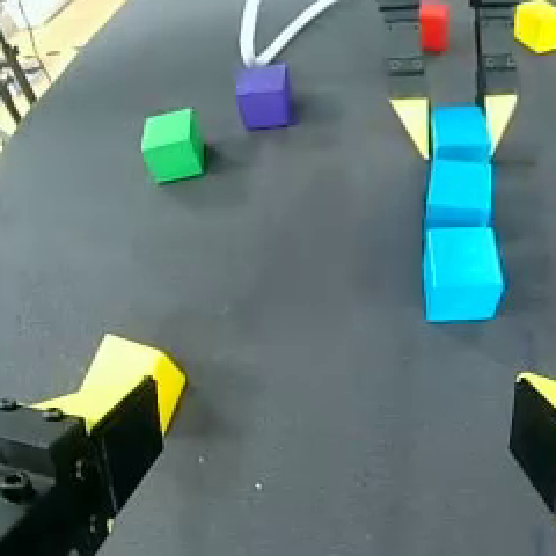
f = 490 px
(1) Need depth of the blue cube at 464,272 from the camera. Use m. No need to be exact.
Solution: 0.19 metres
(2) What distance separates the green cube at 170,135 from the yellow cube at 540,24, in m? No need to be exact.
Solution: 0.28 metres
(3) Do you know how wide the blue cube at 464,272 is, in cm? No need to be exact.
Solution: 3 centimetres
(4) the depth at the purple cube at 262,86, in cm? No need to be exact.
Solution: 29 centimetres
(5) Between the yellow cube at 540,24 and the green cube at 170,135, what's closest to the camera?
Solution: the green cube
